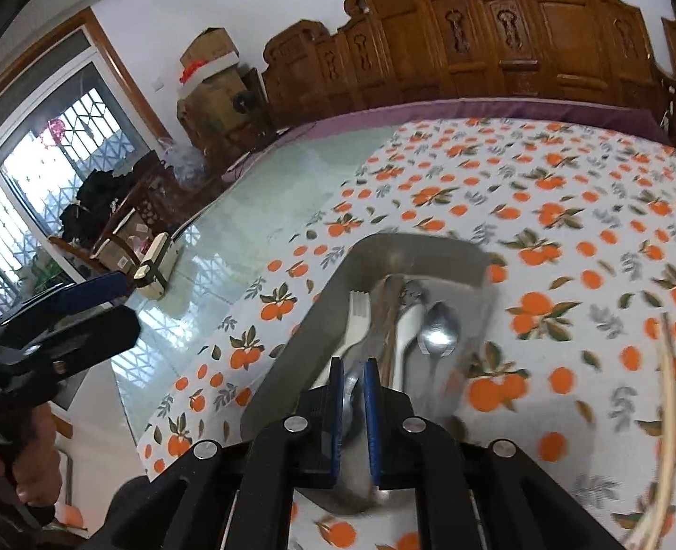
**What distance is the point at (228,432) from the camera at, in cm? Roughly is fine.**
24

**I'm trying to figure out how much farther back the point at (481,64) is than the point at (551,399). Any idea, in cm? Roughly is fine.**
67

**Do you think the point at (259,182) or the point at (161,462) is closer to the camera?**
point at (161,462)

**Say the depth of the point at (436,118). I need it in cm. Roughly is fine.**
86

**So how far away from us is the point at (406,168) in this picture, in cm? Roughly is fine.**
44

